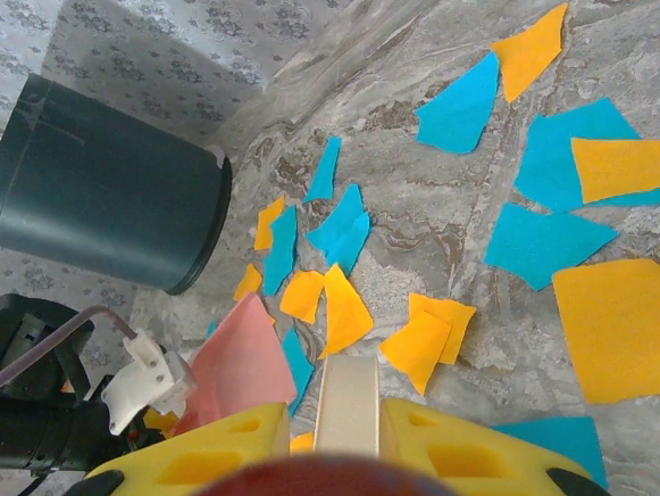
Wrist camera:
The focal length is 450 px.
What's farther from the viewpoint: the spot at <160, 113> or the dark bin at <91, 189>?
spot at <160, 113>

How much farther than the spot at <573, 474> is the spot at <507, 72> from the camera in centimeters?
24.5

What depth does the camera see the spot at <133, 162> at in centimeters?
55.8

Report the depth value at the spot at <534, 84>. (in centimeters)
28.6

